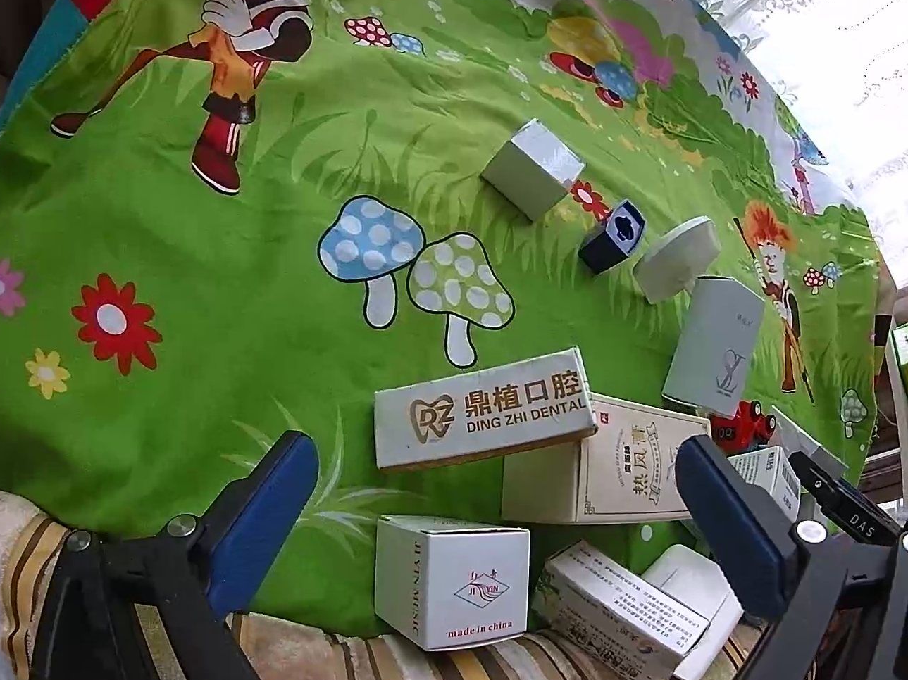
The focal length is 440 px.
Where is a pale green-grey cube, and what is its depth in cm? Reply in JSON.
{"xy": [533, 168], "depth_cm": 23.0}
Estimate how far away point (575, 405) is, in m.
0.142
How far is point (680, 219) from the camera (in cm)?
37.0
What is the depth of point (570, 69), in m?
0.371
